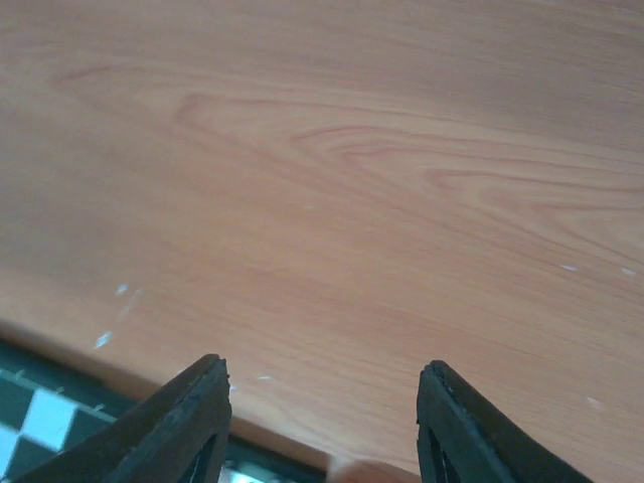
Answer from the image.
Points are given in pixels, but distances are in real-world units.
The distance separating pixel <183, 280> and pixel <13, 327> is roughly 0.137m.
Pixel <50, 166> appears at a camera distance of 0.300m.
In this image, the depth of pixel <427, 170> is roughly 0.268m.
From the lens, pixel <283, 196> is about 0.277m away.
